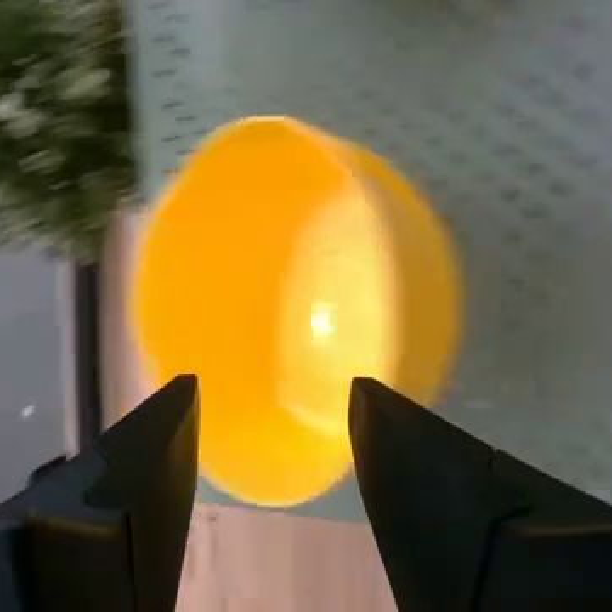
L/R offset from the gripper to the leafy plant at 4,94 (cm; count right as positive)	-12.4
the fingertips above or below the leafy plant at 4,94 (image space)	below
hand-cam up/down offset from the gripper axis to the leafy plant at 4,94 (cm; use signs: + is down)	-6.4
